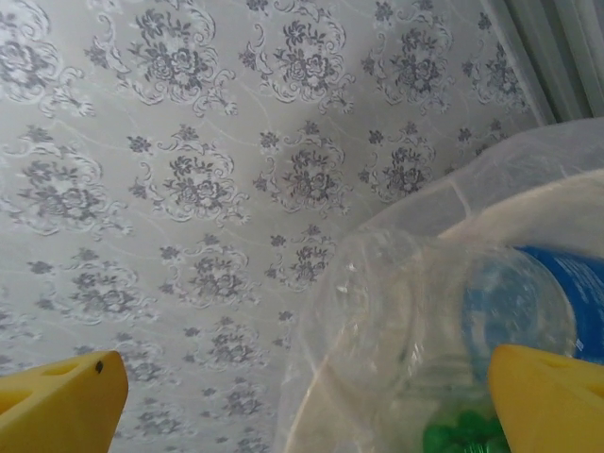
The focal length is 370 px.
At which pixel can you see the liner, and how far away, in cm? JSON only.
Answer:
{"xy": [444, 204], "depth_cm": 16.6}

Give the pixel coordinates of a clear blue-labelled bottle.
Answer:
[472, 320]

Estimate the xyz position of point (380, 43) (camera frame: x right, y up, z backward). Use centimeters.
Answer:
(5.4, 12.9, -25.7)

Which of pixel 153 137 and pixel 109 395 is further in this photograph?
pixel 153 137

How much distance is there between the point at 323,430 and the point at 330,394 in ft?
0.065

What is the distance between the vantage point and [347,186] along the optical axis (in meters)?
0.306

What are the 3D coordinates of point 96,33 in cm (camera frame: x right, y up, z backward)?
(-11.6, 10.9, -20.5)

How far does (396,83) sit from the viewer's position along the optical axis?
10.84 inches

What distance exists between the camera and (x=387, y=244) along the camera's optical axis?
0.178 metres

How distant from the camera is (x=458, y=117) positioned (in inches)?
12.09

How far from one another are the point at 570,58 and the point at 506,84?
44 millimetres

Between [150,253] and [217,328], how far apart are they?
10.0 cm

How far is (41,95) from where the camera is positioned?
0.211m

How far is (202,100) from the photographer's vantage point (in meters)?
0.239

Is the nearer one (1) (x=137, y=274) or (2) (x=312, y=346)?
(2) (x=312, y=346)

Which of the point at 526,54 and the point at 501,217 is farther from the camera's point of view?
the point at 526,54

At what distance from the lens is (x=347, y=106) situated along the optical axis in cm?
27.2

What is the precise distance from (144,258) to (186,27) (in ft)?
0.538

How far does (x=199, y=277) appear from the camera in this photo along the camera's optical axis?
11.98 inches
